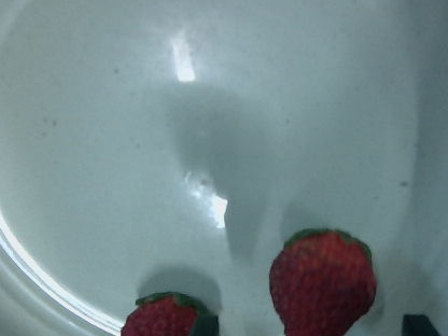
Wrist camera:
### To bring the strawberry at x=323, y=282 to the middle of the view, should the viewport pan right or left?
Right.

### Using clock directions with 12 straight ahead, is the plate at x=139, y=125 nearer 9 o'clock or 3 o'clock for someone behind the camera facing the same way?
9 o'clock.

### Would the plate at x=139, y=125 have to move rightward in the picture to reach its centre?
Yes.

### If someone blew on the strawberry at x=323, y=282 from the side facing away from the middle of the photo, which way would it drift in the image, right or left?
Left.

